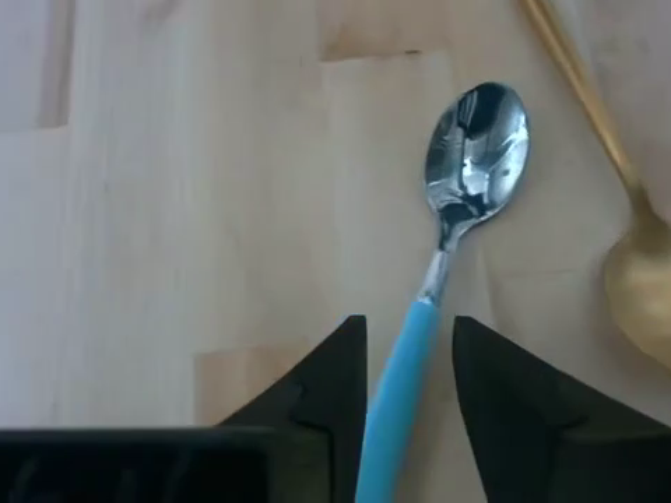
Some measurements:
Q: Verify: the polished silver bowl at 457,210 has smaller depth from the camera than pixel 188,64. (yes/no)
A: Yes.
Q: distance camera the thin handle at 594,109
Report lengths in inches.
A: 5 inches.
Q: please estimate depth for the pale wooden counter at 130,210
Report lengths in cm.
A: 15 centimetres.
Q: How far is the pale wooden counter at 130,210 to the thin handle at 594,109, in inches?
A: 6 inches.
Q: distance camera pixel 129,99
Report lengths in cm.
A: 16 centimetres.
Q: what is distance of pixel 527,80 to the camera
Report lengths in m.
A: 0.14 metres.
